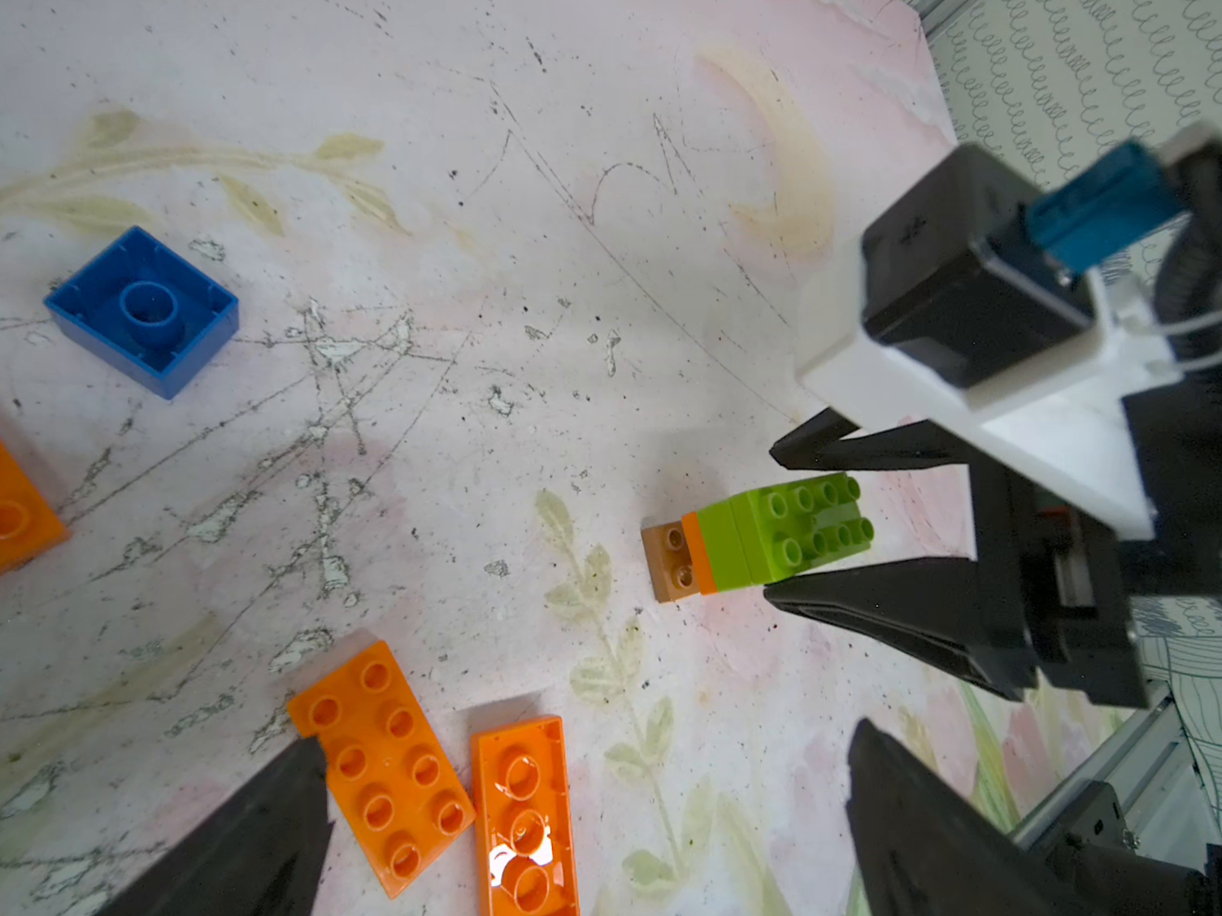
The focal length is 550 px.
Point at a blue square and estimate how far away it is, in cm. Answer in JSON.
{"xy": [139, 307], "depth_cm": 15.9}
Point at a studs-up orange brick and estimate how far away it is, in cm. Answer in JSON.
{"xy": [393, 782], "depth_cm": 16.9}
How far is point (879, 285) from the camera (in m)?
0.107
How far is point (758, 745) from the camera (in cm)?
25.9
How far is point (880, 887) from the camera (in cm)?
8.7
